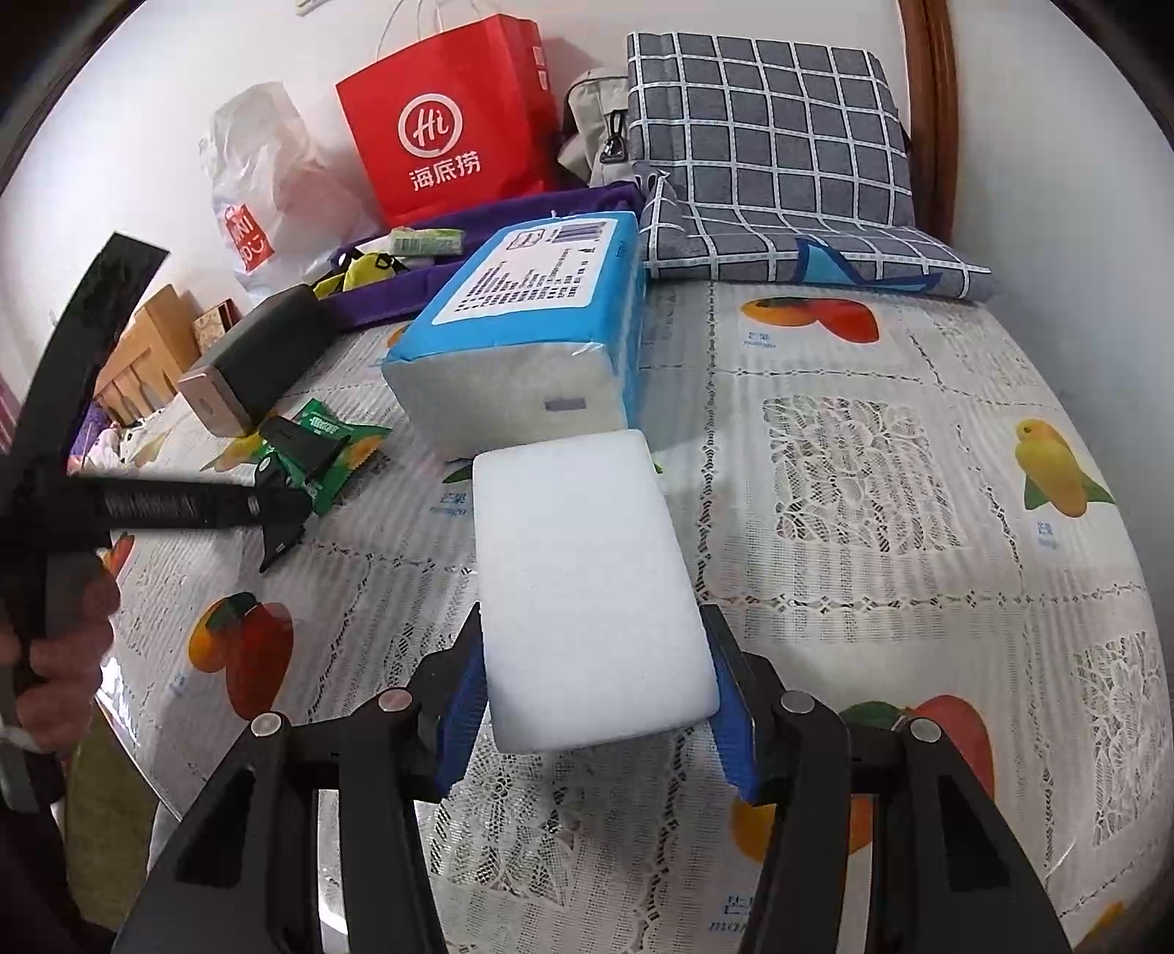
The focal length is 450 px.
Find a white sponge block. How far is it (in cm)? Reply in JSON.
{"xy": [596, 650], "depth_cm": 9.1}
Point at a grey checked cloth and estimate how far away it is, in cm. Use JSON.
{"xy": [772, 147], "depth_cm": 28.9}
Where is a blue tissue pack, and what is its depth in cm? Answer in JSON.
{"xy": [523, 349], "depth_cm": 14.1}
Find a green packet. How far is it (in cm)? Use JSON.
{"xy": [365, 439], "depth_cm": 19.9}
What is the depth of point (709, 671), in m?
0.089
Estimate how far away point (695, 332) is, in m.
0.227
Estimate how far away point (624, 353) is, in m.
0.160
